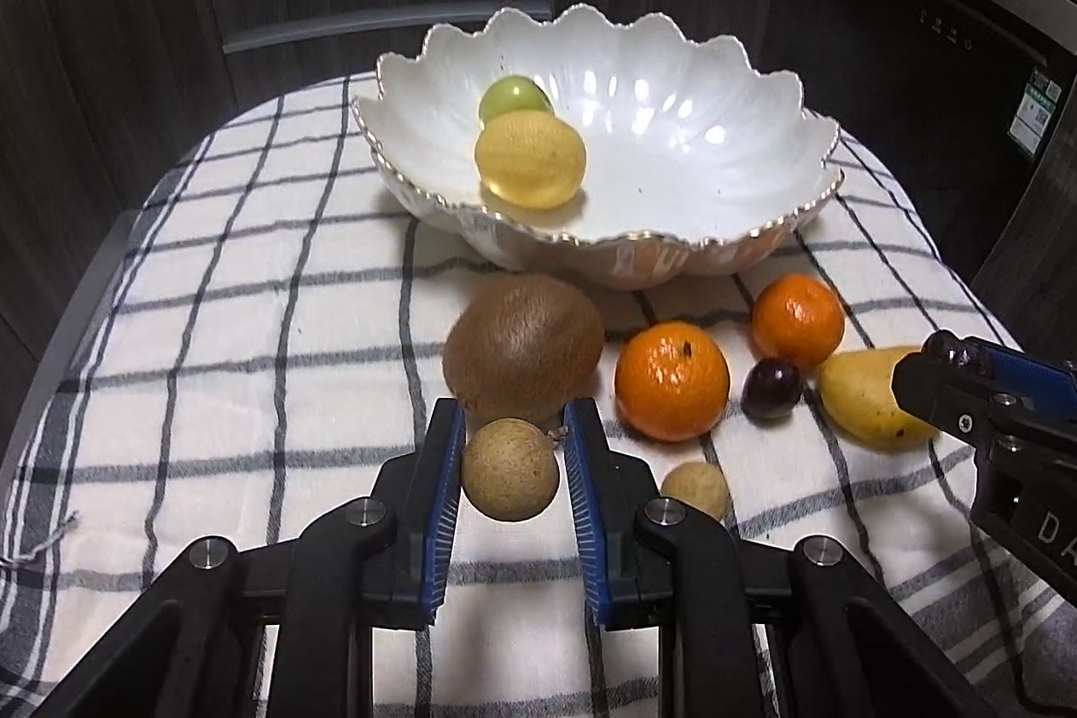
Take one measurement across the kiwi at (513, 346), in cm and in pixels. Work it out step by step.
Actual size ≈ 5.4 cm
Edges: (457, 321), (589, 380)
Apparent size = √((589 - 457)² + (380 - 321)²) = 145 px
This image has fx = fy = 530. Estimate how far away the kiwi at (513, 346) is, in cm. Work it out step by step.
Distance = focal length × actual size / apparent size = 530 × 5.4 / 145 = 19.7 cm
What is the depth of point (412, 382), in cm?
22.4
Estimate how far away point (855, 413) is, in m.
0.18
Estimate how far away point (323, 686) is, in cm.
4.1
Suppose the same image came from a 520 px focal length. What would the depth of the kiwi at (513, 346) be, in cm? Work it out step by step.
Distance = focal length × actual size / apparent size = 520 × 5.4 / 145 = 19.4 cm
